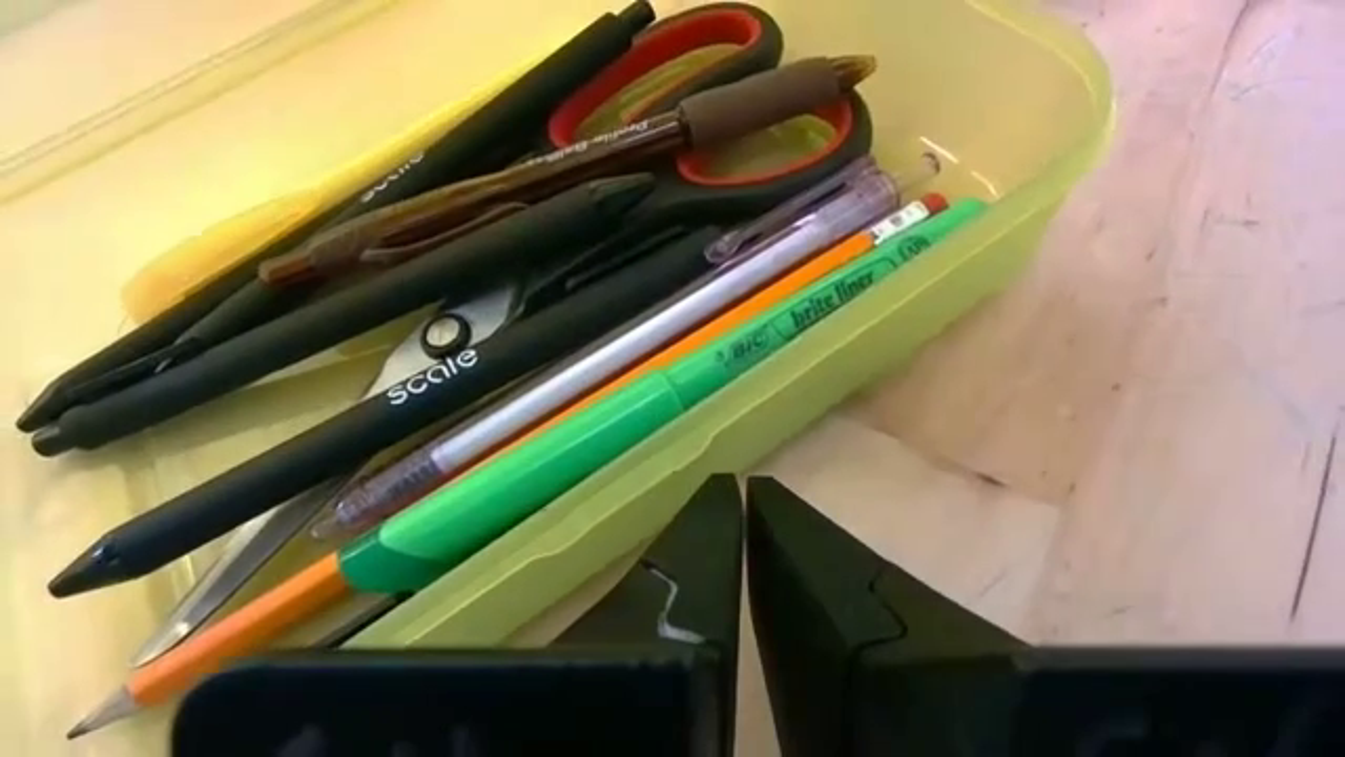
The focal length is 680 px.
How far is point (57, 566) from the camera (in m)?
0.141
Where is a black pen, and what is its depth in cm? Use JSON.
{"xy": [164, 533], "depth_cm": 12.3}
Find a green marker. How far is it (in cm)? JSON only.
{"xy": [459, 518], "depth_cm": 11.3}
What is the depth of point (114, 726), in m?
0.122
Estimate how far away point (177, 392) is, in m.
0.142
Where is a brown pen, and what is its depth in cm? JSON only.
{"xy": [745, 106], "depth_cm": 14.1}
